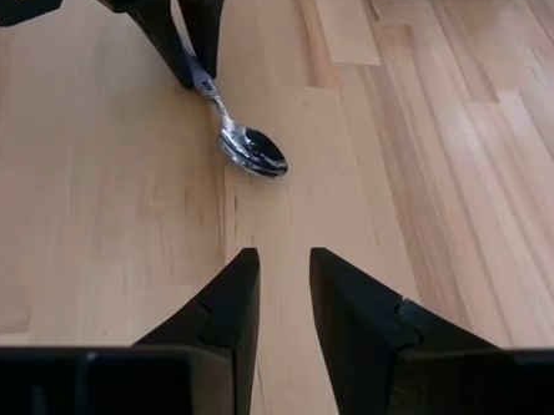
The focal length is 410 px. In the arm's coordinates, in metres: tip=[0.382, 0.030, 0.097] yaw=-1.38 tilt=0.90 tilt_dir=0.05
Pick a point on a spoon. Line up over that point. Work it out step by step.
Spoon: pixel (250, 148)
Where the gripper would land: (234, 337)
Offset right in the picture ~ 0.005 m
Offset up in the picture ~ 0.103 m
Picture right, in the arm's axes = (cos(yaw), sin(yaw)) = (cos(-1.38), sin(-1.38)) = (0.190, -0.982)
Picture up, in the arm's axes = (-sin(yaw), cos(yaw)) = (0.982, 0.190)
Move = offset right * picture right + offset up * picture up = 0.005 * (0.190, -0.982) + 0.103 * (0.982, 0.190) = (0.102, 0.015) m
New position = tip + move = (0.382, 0.030) + (0.102, 0.015) = (0.484, 0.045) m
Length of the move = sqrt(0.102**2 + 0.015**2) = 0.103 m
Lined up before the move (within 0.02 m)? 0.103 >= 0.02, so no
